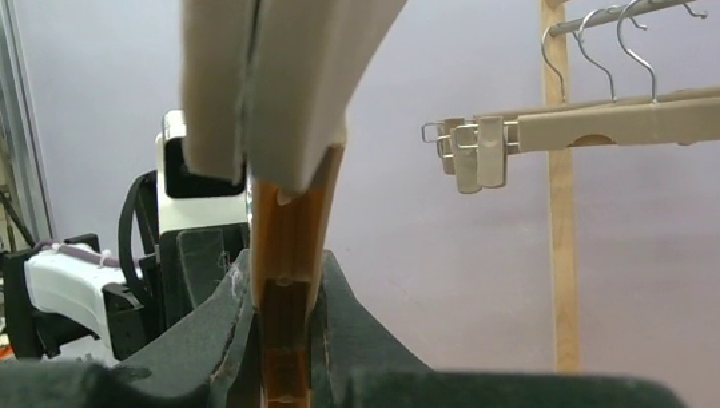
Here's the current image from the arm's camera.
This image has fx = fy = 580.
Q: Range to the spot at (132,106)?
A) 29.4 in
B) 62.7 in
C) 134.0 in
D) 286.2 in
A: A
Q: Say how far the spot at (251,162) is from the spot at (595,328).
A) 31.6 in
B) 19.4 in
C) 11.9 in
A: A
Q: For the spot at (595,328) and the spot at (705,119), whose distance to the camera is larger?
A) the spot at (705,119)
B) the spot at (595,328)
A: B
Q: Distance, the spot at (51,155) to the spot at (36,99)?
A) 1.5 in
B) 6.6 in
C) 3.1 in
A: C
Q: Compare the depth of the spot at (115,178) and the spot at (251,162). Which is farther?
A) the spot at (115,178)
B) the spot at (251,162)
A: A
